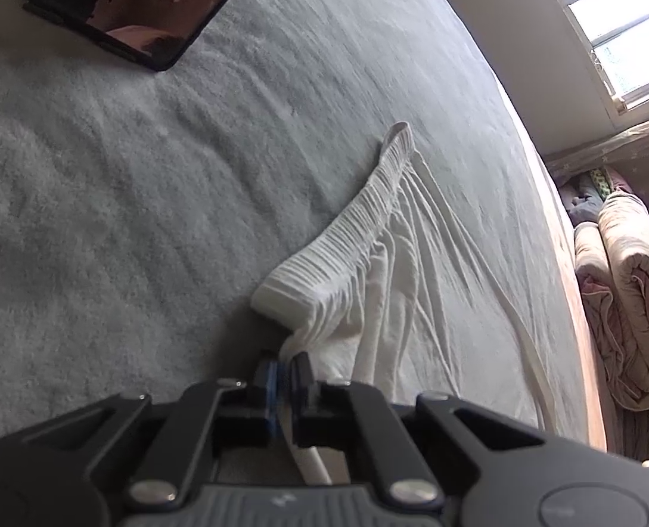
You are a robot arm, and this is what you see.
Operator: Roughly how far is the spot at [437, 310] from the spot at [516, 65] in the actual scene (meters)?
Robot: Around 2.418m, point to point.
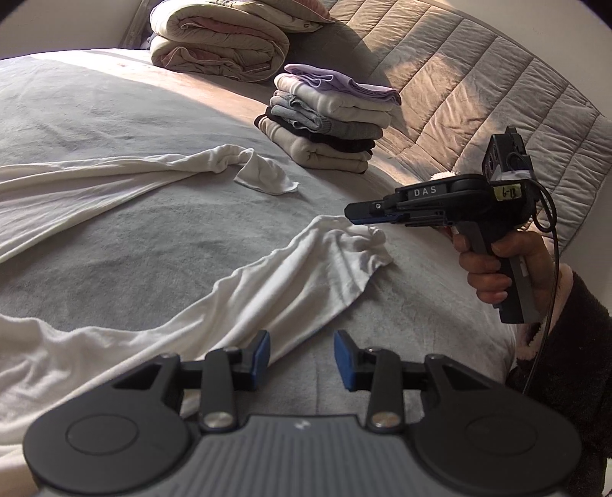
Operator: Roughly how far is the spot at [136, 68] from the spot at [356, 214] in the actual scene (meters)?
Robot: Around 0.852m, point to point.
